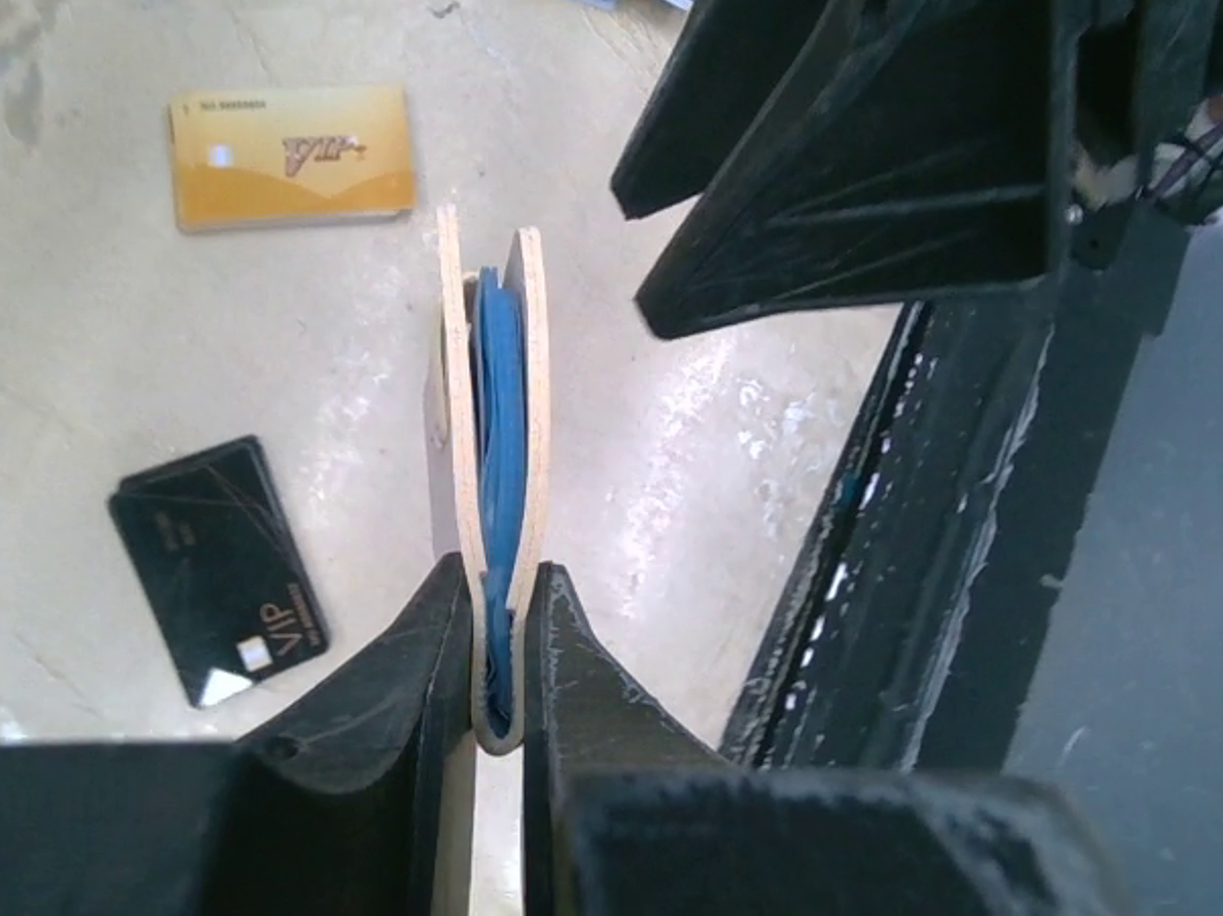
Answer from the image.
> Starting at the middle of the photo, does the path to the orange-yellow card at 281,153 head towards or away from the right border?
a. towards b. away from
b
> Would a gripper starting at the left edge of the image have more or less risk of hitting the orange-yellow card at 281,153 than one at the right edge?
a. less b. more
b
